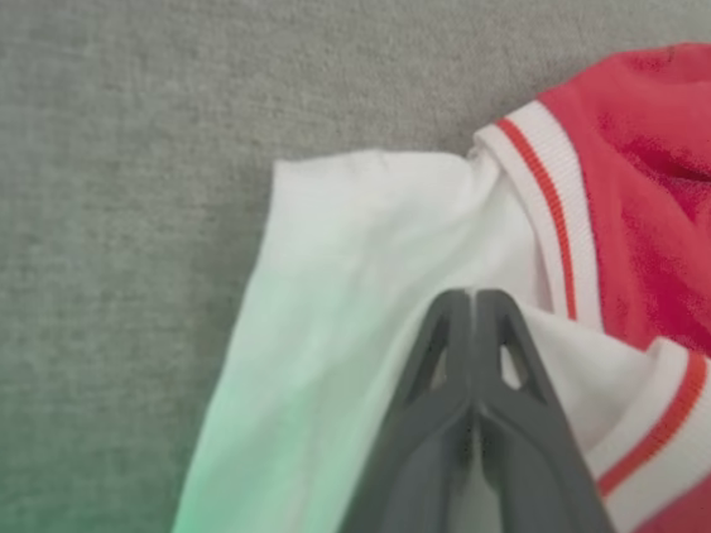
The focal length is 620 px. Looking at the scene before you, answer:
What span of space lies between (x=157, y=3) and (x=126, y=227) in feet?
0.139

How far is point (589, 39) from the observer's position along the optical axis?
0.166 meters

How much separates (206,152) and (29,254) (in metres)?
0.029

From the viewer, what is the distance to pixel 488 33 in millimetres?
146

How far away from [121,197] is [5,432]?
34 mm

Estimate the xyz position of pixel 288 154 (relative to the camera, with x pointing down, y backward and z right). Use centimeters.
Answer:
(-2.0, -11.2, -1.1)

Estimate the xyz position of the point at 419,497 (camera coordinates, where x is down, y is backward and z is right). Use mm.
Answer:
(24, -67, 7)

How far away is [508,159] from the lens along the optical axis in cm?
11.6

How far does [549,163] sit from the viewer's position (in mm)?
119

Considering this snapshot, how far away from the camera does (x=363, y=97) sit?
0.123 meters

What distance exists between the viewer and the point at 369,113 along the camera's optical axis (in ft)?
0.402

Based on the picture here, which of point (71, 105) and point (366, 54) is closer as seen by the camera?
point (71, 105)

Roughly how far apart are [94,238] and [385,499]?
5.7 centimetres

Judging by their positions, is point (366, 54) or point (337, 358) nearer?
point (337, 358)

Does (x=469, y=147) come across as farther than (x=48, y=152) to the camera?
Yes

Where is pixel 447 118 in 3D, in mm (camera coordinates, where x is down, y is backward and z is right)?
(-32, -131, 19)

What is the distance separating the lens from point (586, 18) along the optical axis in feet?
0.556

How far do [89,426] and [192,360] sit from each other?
1.5cm

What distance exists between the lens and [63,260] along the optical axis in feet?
0.310

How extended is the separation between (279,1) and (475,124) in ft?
0.155

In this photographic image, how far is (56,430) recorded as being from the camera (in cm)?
9.0
